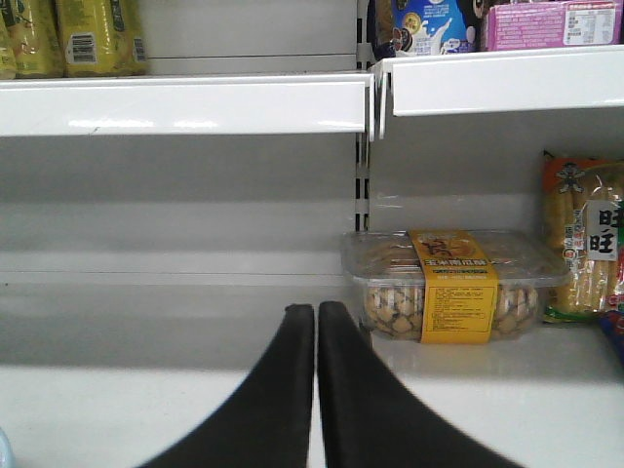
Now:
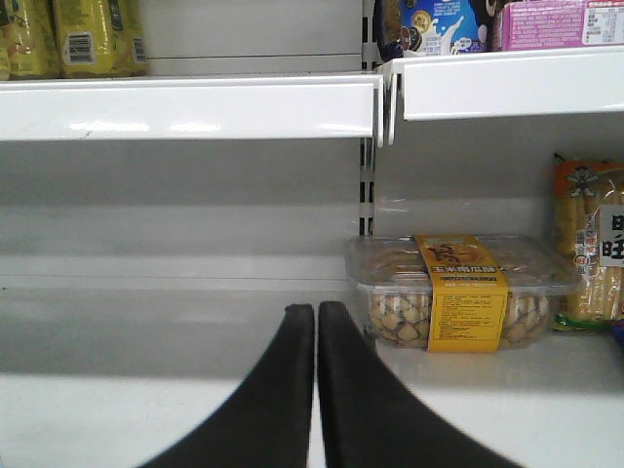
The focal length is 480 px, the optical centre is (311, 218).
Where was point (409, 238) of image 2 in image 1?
[403, 233]
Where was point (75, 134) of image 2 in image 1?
[82, 130]
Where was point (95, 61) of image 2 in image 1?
[97, 61]
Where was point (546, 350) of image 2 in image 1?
[536, 341]
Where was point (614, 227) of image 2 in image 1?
[601, 222]
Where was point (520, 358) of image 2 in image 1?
[510, 349]
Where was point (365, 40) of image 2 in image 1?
[359, 40]
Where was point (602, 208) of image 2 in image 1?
[589, 203]
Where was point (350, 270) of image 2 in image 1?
[346, 264]
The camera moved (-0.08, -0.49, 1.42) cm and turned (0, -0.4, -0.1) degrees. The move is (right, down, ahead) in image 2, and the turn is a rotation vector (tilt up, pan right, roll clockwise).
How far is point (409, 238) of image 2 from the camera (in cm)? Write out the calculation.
In image 1: (403, 233)
Lens distortion: small
With the camera's turn undone = (403, 233) rotated by (0, 0.4, 0.1) degrees = (406, 233)
Shift in y = 233 − 238 = -5 px, too small to triangulate
Depth by eye ≈ 61.4 cm
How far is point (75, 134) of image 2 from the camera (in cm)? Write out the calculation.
In image 1: (82, 130)
Lens distortion: small
With the camera's turn undone = (82, 130) rotated by (0, 0.4, 0.1) degrees = (86, 130)
Shift in x = 86 − 75 = 11 px
Pixels from centre = 86 − 311 = -225 px
Depth = (focal length × move right − pixels from centre × move ahead) ÷ shift = (480 × (-0.08) − (-225) × 1.42) ÷ 11 = (-38.4 − (-319.5)) ÷ 11 = 281.1 ÷ 11 = 25.6 cm
